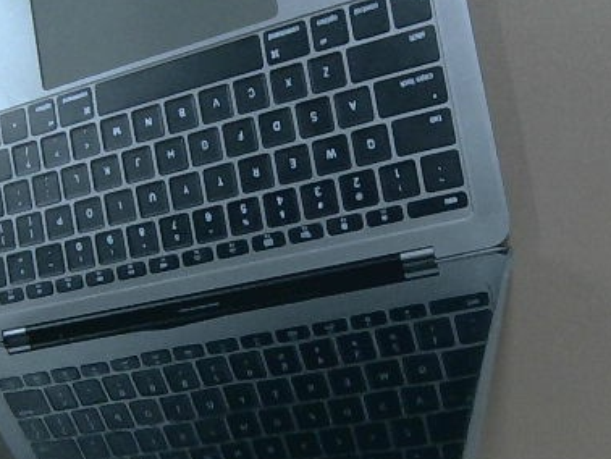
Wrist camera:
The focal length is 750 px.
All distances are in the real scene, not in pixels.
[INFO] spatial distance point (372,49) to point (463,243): 3.8in
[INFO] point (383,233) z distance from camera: 13.1in
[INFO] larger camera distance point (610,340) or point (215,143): point (215,143)
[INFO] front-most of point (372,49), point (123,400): point (123,400)
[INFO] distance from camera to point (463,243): 12.6in
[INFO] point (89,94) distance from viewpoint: 15.4in
